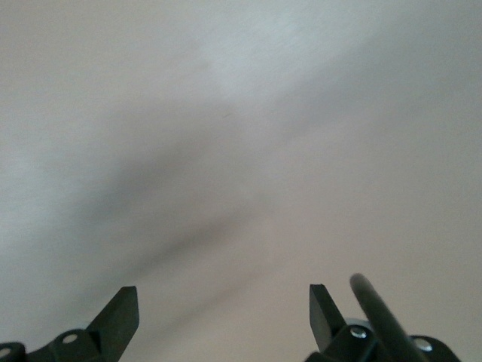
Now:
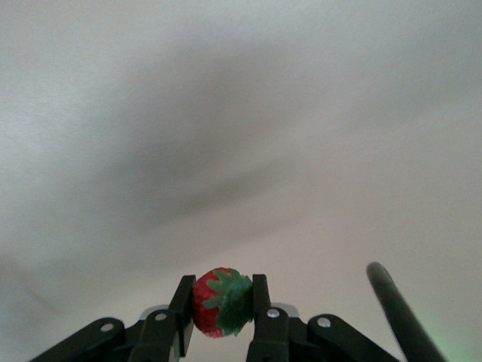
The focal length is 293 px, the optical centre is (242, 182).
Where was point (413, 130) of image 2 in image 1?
[458, 194]
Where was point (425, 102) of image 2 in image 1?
[463, 172]
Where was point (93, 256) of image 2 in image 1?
[177, 351]
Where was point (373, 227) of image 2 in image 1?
[435, 279]
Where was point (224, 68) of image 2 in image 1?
[313, 162]
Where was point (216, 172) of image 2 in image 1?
[303, 248]
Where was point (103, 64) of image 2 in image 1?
[213, 168]
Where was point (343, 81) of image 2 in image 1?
[403, 163]
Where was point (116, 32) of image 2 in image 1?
[227, 142]
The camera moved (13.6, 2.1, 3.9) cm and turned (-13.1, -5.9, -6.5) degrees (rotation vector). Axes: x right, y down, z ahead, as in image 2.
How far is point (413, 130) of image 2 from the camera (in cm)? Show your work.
In image 1: (458, 194)
Lens distortion: small
With the camera's turn undone = (458, 194) rotated by (13.1, 5.9, 6.5) degrees = (511, 153)
Parallax in x = 511 - 413 = 98 px
Pixels from centre = 511 - 242 = 269 px
Depth = (focal length * move right - pixels from centre * move ahead) / parallax = (293 * 13.6 - 269 * 3.9) / 98 = (3984.8 - 1049.1) / 98 = 2935.7 / 98 = 30.0 cm
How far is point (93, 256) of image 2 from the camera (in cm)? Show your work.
In image 1: (177, 351)
Lens distortion: small
With the camera's turn undone = (177, 351) rotated by (13.1, 5.9, 6.5) degrees = (200, 263)
Parallax in x = 200 - 93 = 107 px
Pixels from centre = 200 - 242 = -42 px
Depth = (focal length * move right - pixels from centre * move ahead) / parallax = (293 * 13.6 - (-42) * 3.9) / 107 = (3984.8 - (-163.8)) / 107 = 4148.6 / 107 = 38.8 cm
